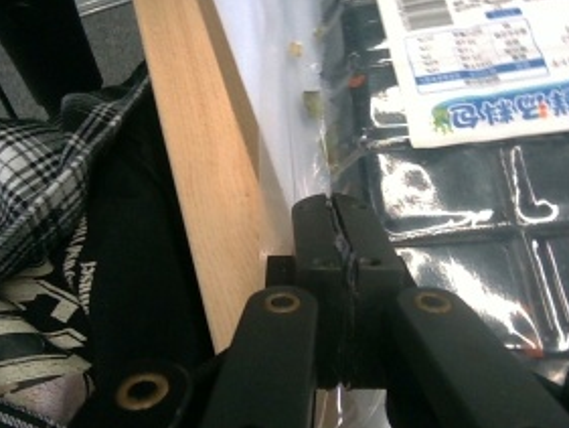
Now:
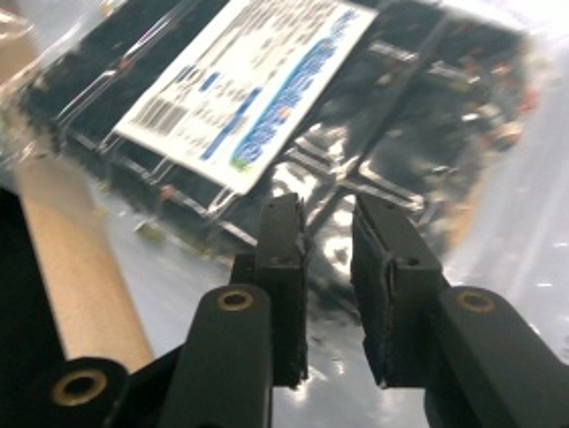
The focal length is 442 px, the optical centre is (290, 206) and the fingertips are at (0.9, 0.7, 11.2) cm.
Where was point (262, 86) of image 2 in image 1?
[550, 62]
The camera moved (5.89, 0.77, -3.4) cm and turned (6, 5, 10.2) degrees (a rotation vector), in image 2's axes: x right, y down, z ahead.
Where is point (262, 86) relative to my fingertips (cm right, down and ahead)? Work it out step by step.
Match in image 1: (550, 62)
Lens distortion: small
Without the rotation = (550, 62) rotated by (-6, -5, -10.2) degrees = (471, 80)
Shift in x = 471 - 262 = 209 px
Pixels from centre = 471 - 290 = 181 px
Depth = (focal length × move right - pixels from centre × move ahead) / shift = (442 × 5.89 - 181 × (-3.4)) / 209 = (2603.38 - (-615.4)) / 209 = 3218.78 / 209 = 15.4 cm
Right of the camera = (x - centre x) × depth / focal length = (262 - 290) × 15.4 / 442 = -1.0 cm
Down from the camera = (y - centre y) × depth / focal length = (86 - 206) × 15.4 / 442 = -4.2 cm
From the fingertips = (right, down, depth) - fingertips = (-1.0, -4.2, 15.4) - (0.9, 0.7, 11.2) = (-1.9, -4.9, 4.2) cm
Between the fingers? no
